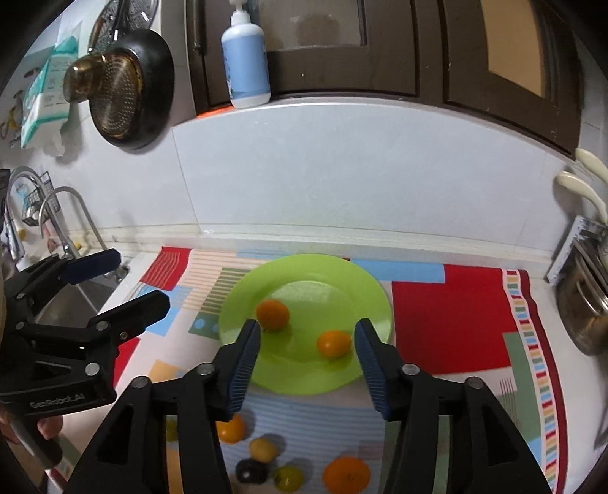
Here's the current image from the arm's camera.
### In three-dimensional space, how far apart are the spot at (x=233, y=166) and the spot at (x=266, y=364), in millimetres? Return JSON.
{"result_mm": 272}

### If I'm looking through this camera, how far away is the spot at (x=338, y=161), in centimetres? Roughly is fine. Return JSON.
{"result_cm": 28}

